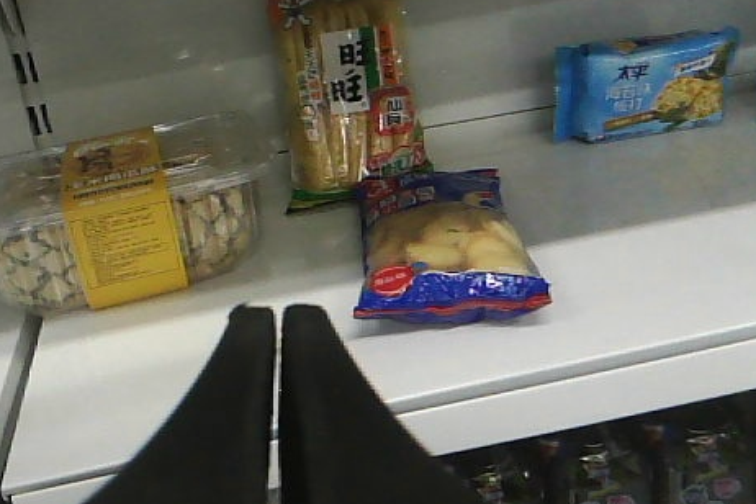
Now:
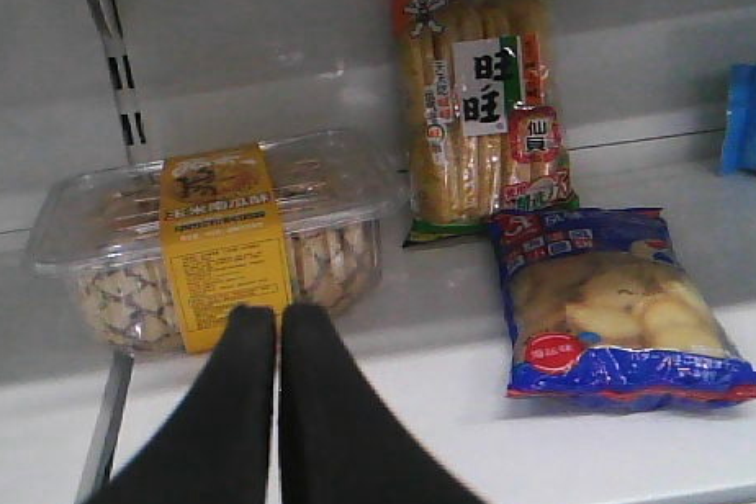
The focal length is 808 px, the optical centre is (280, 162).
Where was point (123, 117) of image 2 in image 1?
[30, 109]
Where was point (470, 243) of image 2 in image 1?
[343, 207]
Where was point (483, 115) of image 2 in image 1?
[349, 95]
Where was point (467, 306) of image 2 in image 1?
[335, 257]
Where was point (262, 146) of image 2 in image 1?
[156, 129]
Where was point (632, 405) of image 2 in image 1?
[455, 318]
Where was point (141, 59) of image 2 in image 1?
[44, 56]
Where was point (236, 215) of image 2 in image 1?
[128, 183]
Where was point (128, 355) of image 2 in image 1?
[38, 315]
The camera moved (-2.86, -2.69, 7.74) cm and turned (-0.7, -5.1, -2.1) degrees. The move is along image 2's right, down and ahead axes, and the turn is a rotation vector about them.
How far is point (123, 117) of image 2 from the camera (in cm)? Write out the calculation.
Match in image 1: (30, 109)
Lens distortion: small
With the camera's turn undone = (30, 109) rotated by (0.7, 5.1, 2.1) degrees = (109, 93)
Shift in y = 93 − 117 = -24 px
Pixels from centre = 93 − 162 = -69 px
Depth = (focal length × move down − pixels from centre × move ahead) ÷ shift = (808 × (-2.69) − (-69) × 7.74) ÷ (-24) = (-2173.52 − (-534.06)) ÷ (-24) = -1639.46 ÷ (-24) = 68.3 cm
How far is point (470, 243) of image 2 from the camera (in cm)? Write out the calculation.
Match in image 1: (343, 207)
Lens distortion: small
With the camera's turn undone = (343, 207) rotated by (0.7, 5.1, 2.1) degrees = (414, 201)
Shift in x = 414 − 470 = -56 px
Pixels from centre = 414 − 280 = 134 px
Depth = (focal length × move right − pixels from centre × move ahead) ÷ shift = (808 × (-2.86) − 134 × 7.74) ÷ (-56) = (-2310.88 − 1037.16) ÷ (-56) = -3348.04 ÷ (-56) = 59.8 cm
